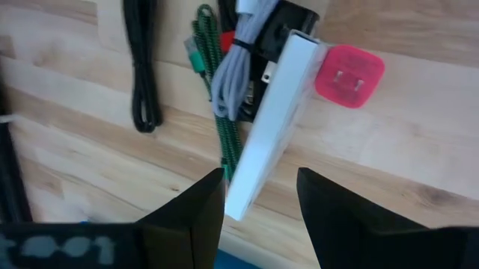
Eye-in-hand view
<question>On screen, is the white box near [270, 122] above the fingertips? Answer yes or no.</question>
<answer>Yes.</answer>
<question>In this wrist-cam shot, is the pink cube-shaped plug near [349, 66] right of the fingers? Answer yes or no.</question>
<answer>Yes.</answer>
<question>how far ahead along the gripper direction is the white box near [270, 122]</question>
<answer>2.7 centimeters.</answer>
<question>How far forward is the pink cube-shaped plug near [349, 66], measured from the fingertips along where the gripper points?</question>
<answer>Around 5.4 centimeters forward.</answer>
